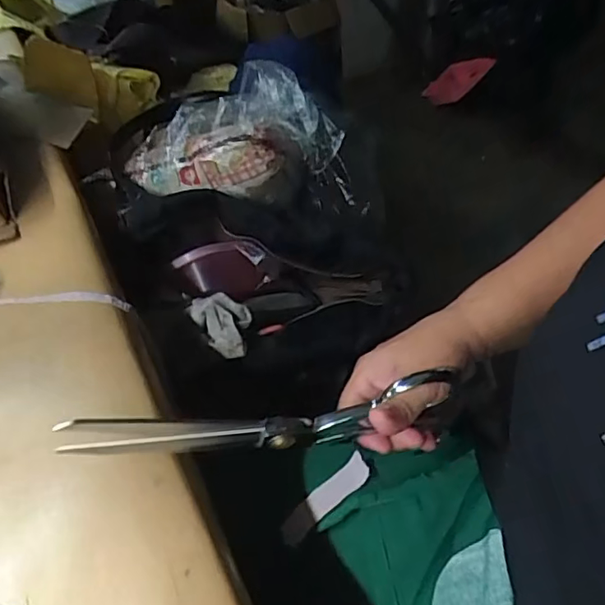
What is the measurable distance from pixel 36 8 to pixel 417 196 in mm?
1285

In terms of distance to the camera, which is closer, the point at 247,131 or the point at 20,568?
the point at 20,568

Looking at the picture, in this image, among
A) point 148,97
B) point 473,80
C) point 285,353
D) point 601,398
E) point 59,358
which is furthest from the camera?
point 473,80

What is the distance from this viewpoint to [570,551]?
8.08 inches

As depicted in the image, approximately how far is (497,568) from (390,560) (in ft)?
0.370

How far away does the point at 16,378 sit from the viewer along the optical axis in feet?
1.274

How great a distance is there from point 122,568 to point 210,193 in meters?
0.375

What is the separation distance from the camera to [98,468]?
33.7cm

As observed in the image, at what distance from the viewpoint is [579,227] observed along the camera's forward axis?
35.3cm

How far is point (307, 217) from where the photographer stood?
1.973 feet

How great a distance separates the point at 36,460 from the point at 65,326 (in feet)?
0.348

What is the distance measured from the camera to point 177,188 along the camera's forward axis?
0.597 meters

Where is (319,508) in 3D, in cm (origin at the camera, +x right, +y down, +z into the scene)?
(1.3, 16.2, 42.9)

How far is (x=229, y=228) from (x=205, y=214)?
34 millimetres

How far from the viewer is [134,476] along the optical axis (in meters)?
0.332

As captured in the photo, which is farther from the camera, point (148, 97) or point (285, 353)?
point (148, 97)

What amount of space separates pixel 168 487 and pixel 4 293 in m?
0.229

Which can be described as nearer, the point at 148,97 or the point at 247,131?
the point at 247,131

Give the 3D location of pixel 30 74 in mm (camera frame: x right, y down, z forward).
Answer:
(-358, -301, 718)

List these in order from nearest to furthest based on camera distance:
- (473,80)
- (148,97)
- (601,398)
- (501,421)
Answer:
(601,398)
(501,421)
(148,97)
(473,80)

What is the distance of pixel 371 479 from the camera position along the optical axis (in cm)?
42.0

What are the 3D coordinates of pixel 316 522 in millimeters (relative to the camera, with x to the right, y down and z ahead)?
(11, 171, 424)

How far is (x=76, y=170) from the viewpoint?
65.3 centimetres
